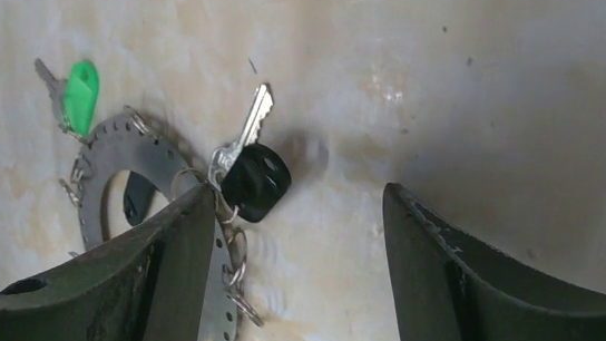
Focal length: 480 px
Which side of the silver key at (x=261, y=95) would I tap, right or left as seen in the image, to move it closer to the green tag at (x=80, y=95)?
right
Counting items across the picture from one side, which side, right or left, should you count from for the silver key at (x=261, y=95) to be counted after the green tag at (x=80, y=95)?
left
